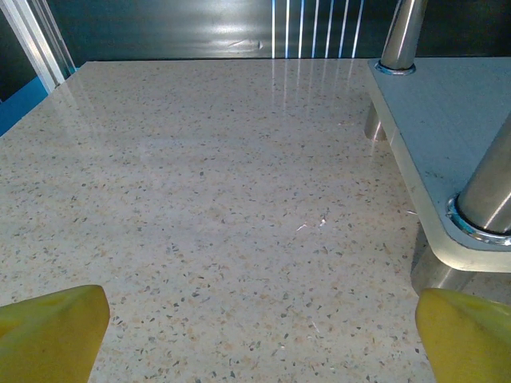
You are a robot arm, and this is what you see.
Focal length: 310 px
The gripper's remaining advance to be level with the metal leg at [429, 273] is 0.061 m.
In this image, the metal leg at [429, 273] sits on the gripper's right.
